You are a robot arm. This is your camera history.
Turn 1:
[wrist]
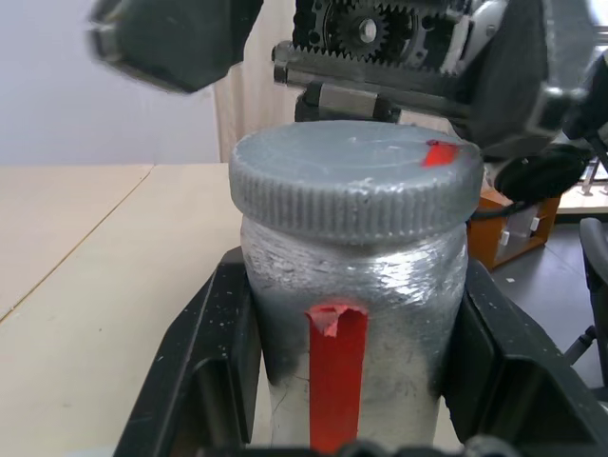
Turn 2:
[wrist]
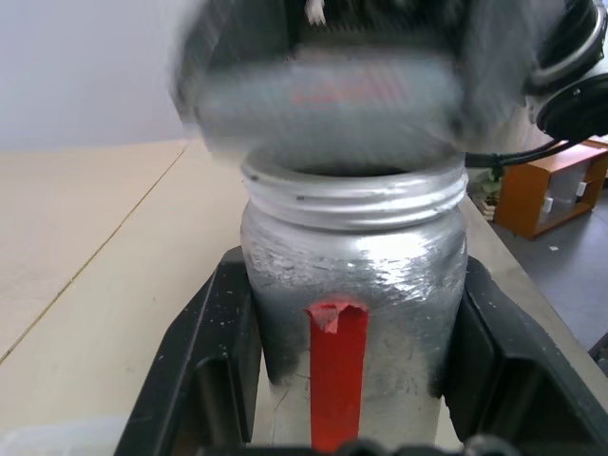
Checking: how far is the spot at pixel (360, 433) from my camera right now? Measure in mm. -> Somewhere near 74 millimetres.
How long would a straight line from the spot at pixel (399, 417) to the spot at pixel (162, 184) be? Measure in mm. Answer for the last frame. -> Somewhere around 469 millimetres.
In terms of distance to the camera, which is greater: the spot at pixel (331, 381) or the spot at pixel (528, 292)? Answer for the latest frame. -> Farther: the spot at pixel (528, 292)
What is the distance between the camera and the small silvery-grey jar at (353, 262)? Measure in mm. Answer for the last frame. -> The camera is 58 millimetres from the small silvery-grey jar at (353, 262).
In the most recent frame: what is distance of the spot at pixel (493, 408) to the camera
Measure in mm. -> 64 millimetres, roughly.
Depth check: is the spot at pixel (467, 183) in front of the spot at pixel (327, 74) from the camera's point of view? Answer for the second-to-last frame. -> Yes
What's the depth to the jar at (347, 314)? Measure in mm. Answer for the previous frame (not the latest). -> That's 60 millimetres.
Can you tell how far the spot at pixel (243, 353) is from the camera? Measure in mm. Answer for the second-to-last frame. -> Roughly 64 millimetres from the viewpoint.
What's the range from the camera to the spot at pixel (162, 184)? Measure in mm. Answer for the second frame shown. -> Depth: 485 millimetres.
